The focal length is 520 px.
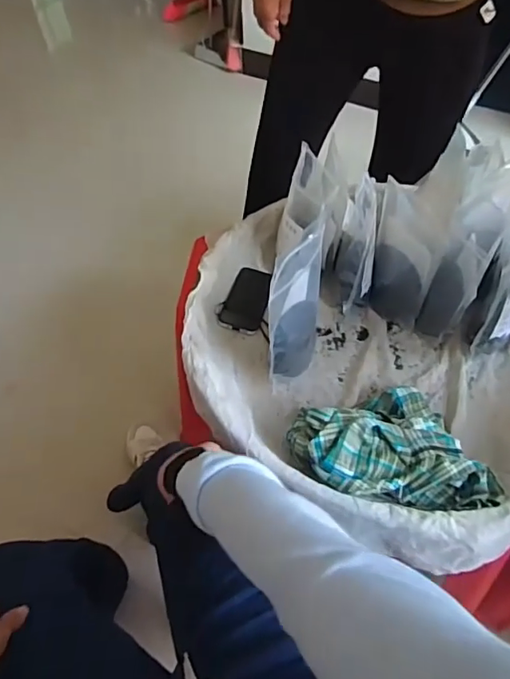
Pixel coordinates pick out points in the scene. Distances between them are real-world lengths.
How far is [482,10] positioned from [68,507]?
1557 millimetres

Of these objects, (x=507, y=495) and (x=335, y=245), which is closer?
(x=507, y=495)

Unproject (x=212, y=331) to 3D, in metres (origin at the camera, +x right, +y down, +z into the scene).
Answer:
(-0.075, -0.015, 0.906)

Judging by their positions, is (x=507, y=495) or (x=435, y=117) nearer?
(x=507, y=495)

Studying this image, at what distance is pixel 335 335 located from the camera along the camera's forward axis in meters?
0.931

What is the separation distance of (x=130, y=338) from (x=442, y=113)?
3.637ft

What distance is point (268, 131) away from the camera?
1.275 metres

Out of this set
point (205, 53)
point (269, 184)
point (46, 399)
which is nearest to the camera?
point (269, 184)

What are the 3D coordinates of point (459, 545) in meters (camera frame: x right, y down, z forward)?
(0.258, 0.260, 0.652)

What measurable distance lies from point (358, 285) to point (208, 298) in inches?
10.27

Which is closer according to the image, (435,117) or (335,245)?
(335,245)

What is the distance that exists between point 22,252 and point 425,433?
223.0 cm

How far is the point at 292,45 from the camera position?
112.3cm

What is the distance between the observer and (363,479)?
676 mm

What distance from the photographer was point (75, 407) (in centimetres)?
160.1

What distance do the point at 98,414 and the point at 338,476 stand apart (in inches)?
44.54

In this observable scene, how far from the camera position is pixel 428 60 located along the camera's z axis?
1042 millimetres

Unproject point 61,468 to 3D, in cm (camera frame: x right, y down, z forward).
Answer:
(-57.4, 38.2, 152.6)

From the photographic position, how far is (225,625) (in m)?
0.526

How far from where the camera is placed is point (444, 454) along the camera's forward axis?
27.82 inches

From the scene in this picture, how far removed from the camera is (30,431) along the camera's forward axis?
147.9 centimetres

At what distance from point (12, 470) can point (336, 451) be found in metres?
1.106

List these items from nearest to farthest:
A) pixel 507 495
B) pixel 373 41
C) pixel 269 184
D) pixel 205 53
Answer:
pixel 507 495, pixel 373 41, pixel 269 184, pixel 205 53
